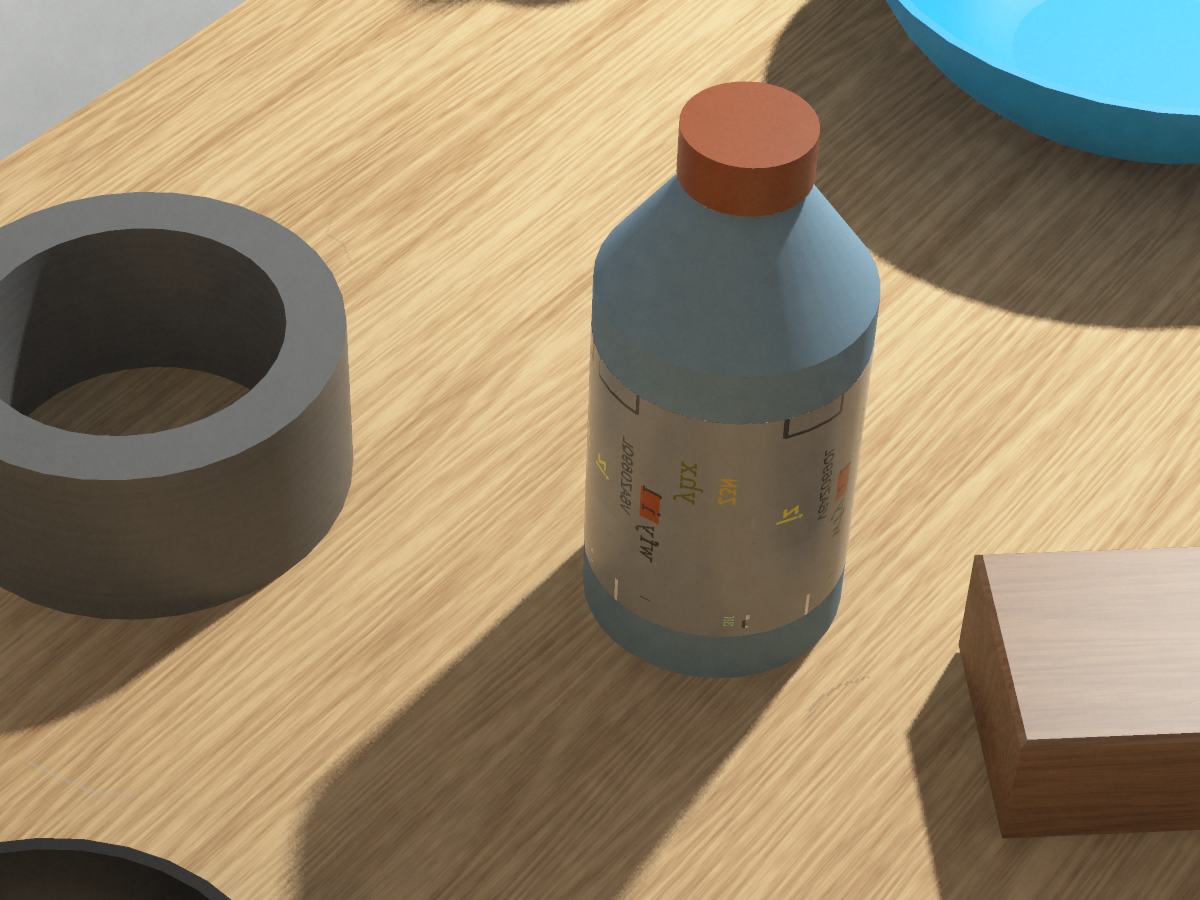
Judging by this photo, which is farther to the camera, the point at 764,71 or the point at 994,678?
the point at 764,71

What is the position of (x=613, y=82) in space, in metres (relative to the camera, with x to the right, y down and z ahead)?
(0.004, -0.111, 0.825)

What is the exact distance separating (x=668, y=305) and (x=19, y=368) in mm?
199

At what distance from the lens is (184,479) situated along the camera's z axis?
2.088 ft

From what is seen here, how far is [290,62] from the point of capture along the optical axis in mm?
828

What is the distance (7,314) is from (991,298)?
267 mm

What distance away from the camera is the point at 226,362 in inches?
28.47

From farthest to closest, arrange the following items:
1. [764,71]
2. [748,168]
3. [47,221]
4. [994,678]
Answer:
[764,71] → [47,221] → [994,678] → [748,168]

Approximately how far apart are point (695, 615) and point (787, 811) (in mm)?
51

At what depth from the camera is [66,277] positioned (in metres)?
0.699

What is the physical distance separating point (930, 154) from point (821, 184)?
0.036 meters

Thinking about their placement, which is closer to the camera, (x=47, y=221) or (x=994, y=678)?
(x=994, y=678)

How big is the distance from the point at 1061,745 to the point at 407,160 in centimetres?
29.1

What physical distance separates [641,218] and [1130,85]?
27.5 cm

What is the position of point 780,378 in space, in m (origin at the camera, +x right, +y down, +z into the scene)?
(0.039, -0.015, 0.590)

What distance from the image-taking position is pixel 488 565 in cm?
68.2

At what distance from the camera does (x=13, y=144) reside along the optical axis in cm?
135.3

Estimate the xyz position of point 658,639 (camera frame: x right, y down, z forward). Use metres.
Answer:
(0.014, 0.045, 0.652)

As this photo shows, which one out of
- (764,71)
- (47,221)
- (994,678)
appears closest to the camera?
(994,678)

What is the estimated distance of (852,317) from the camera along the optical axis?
0.597 meters

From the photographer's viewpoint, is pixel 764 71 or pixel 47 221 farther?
pixel 764 71

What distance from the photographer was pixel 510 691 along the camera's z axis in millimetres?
652

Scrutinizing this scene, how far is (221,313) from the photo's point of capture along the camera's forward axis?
71.1cm
